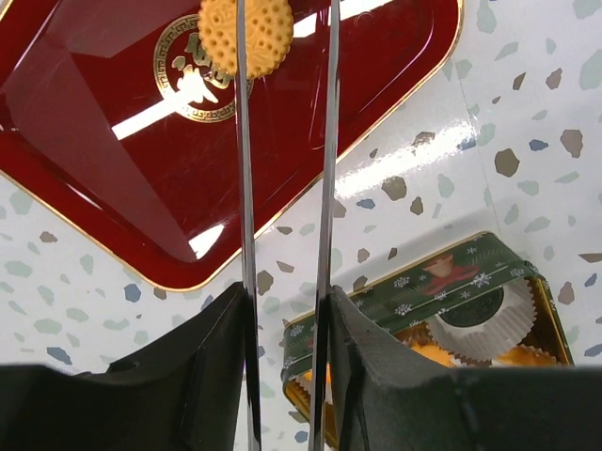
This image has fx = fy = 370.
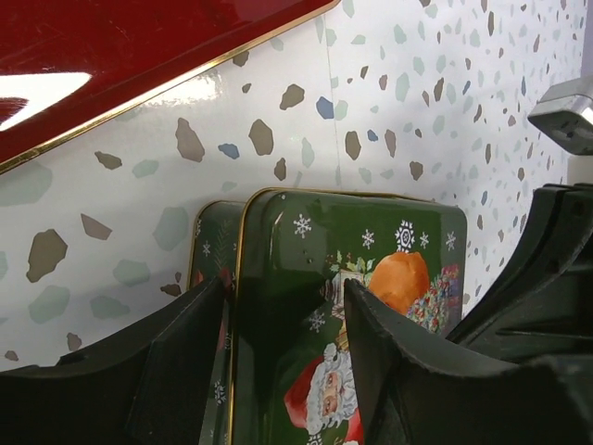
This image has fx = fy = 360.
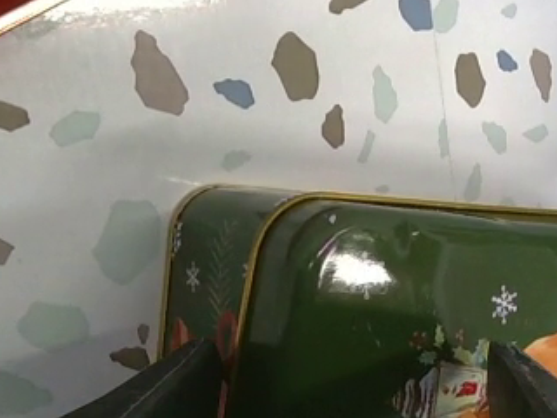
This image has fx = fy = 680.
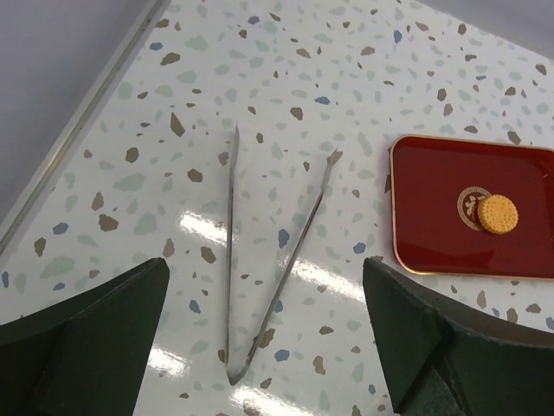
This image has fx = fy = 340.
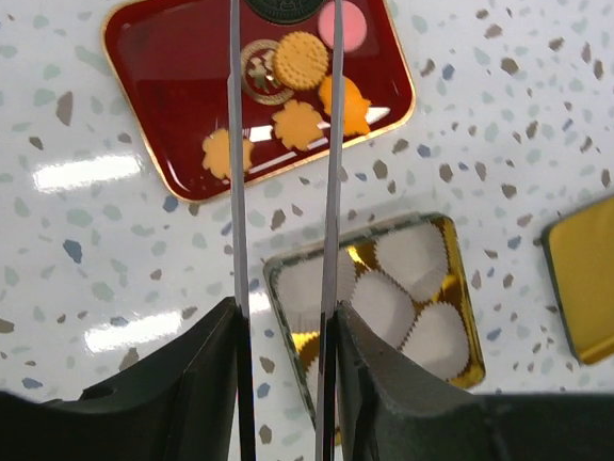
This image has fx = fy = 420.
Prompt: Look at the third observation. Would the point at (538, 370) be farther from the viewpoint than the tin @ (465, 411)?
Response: nope

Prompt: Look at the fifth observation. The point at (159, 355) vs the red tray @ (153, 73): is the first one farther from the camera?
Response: nope

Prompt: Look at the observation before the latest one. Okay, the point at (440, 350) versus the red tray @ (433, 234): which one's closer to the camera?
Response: the point at (440, 350)

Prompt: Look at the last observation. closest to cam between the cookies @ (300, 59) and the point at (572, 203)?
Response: the cookies @ (300, 59)

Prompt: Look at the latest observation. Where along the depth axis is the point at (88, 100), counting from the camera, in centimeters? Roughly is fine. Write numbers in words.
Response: thirty-four centimetres

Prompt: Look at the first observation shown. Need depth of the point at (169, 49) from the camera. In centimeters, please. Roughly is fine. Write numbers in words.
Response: twenty centimetres

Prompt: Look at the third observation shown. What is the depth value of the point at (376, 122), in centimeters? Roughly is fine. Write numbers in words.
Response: twenty-one centimetres

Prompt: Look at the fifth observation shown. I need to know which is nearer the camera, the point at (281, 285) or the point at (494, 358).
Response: the point at (281, 285)

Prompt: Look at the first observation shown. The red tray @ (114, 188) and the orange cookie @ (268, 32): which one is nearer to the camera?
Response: the orange cookie

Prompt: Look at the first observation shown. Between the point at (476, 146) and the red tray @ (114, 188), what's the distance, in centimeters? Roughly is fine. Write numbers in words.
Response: twenty-three centimetres

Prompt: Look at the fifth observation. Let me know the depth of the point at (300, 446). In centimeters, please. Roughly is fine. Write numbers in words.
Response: forty-one centimetres

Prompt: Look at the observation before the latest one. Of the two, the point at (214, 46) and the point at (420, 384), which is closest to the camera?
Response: the point at (420, 384)

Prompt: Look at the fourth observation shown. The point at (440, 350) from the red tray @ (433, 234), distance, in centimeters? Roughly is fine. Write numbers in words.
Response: thirty-five centimetres

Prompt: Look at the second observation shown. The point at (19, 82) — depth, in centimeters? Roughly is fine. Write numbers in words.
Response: twelve centimetres

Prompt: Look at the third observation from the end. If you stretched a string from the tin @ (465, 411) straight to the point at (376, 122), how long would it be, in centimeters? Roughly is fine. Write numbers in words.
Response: ten centimetres

